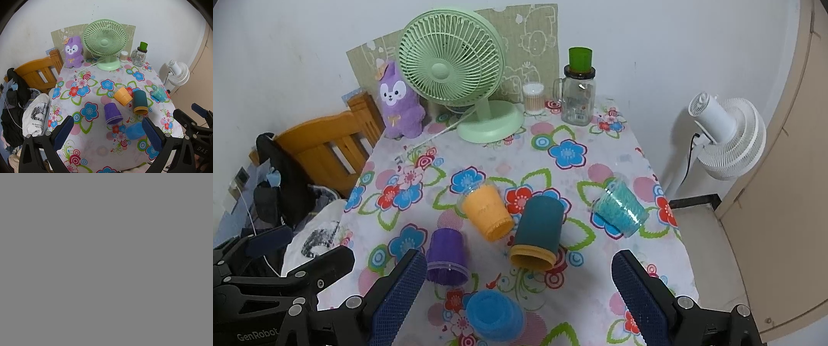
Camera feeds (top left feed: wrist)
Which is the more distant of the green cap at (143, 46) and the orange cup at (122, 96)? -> green cap
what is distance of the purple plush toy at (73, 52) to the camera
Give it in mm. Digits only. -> 450
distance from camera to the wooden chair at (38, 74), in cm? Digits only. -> 58.0
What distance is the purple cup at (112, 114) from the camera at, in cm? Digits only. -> 29.1
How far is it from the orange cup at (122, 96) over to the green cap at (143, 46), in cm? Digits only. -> 37.3
